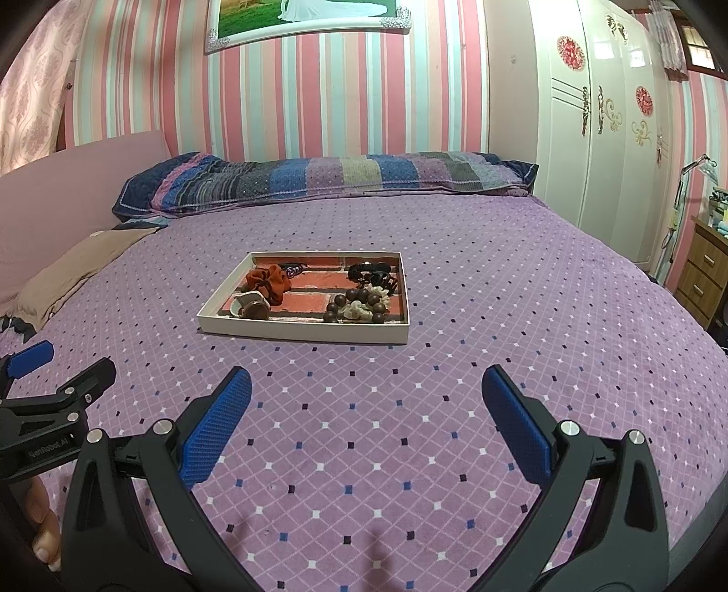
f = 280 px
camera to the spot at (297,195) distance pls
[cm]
114.2 centimeters

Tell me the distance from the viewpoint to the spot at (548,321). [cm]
40.9 centimeters

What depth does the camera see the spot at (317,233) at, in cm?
77.7 centimeters

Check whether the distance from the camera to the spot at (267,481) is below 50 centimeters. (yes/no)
yes

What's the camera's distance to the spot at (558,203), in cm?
123.3 centimeters

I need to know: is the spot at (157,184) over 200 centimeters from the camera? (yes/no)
no

